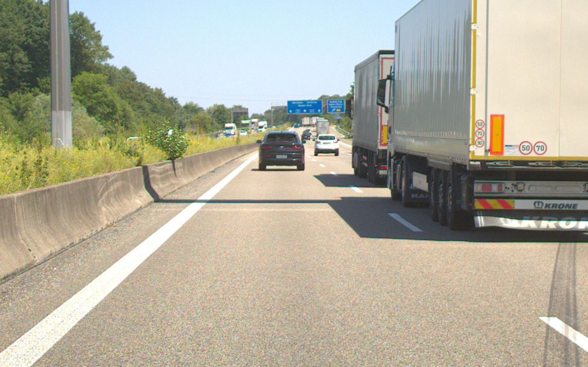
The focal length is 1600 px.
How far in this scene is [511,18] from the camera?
21430 mm

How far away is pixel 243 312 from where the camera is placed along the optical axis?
13734mm

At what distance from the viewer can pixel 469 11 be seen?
2437cm

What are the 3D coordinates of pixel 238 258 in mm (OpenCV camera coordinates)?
(-677, 913, 19605)

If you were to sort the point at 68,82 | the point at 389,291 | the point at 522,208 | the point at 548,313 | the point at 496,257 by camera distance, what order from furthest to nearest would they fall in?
1. the point at 68,82
2. the point at 522,208
3. the point at 496,257
4. the point at 389,291
5. the point at 548,313

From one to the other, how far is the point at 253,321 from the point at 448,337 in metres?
1.79

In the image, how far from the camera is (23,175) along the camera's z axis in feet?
67.7

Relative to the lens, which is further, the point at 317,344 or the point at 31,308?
the point at 31,308

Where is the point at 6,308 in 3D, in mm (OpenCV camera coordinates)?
(-2479, 1071, 13842)

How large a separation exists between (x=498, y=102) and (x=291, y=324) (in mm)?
9412

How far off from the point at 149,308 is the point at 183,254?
620cm

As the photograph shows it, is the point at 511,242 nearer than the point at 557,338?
No

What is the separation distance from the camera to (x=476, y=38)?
23659 mm

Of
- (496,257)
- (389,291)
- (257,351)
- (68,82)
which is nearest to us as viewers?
(257,351)

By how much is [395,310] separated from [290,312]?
0.94m

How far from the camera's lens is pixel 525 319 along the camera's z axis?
13.2m

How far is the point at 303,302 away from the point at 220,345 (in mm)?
2965

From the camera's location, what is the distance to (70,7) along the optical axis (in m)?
34.9

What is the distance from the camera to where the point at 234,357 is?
35.9 ft

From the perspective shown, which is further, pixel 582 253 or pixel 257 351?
pixel 582 253

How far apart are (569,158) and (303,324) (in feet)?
31.0

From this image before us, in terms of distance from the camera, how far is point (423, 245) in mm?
21692

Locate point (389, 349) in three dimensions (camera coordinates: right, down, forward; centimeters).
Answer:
(68, 118, 1148)
